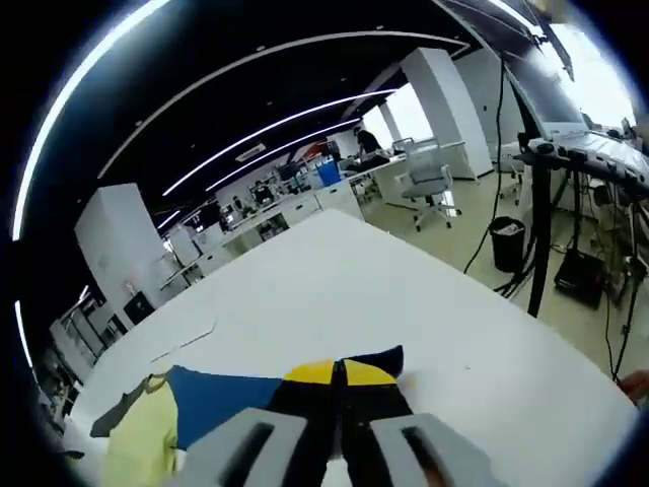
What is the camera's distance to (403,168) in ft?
8.198

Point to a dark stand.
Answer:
[537,233]

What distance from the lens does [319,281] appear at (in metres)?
0.391

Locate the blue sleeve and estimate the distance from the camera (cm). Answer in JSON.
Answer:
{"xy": [223, 402], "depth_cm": 20.1}

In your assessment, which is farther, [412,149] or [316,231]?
[412,149]

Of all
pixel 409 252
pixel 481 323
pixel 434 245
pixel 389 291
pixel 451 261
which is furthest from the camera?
pixel 434 245

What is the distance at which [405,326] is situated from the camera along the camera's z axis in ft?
0.705

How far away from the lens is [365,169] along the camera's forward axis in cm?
237.6

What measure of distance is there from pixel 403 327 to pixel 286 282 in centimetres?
29.8

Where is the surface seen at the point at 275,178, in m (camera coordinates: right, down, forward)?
(-1.646, -2.226, 5.328)

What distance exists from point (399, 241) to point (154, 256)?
132.70 inches

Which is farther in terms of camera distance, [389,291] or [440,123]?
[440,123]

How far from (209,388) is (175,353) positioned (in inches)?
9.40

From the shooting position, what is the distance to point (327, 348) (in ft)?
0.770

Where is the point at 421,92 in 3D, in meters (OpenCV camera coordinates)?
(1.556, -3.063, 2.789)

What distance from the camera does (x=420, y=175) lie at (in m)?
2.132

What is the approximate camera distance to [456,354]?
0.505 ft

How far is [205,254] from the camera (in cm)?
205.1

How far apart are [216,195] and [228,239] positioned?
13.952 feet
